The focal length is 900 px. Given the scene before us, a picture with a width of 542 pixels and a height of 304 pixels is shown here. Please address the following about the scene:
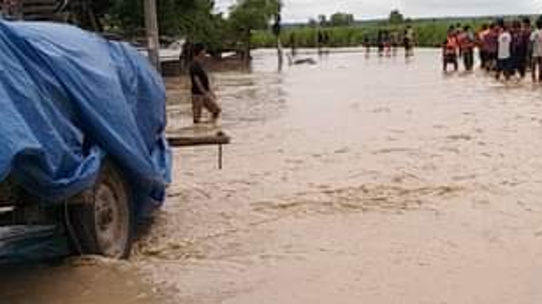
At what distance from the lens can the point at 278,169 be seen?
11.4 metres

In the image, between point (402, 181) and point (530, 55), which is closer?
point (402, 181)

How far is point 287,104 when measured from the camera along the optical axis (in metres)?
21.7

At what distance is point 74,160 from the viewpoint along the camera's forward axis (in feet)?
19.6

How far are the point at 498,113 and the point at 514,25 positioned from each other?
10153 mm

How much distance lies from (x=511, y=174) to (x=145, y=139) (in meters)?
4.18

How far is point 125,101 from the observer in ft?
24.2

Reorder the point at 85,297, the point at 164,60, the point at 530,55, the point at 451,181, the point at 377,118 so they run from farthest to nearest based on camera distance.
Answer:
the point at 164,60 > the point at 530,55 > the point at 377,118 > the point at 451,181 > the point at 85,297

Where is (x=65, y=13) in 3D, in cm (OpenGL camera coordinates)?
(-566, 383, -2563)

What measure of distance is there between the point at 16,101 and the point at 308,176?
221 inches

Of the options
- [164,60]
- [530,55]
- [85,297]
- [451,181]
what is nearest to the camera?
[85,297]

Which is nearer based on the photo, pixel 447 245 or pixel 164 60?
pixel 447 245

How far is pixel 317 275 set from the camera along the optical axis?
6.23m

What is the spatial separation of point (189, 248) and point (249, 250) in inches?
20.5

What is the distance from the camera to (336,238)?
736 cm

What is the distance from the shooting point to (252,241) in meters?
7.45

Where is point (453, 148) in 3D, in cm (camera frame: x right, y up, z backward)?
(250, 5, -1228)

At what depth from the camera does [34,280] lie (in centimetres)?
629

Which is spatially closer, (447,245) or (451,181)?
(447,245)

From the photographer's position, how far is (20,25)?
6656 mm

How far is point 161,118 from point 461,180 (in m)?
3.33

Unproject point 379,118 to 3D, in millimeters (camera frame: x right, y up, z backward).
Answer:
(2028, 621, -16833)

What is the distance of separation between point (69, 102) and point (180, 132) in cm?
981
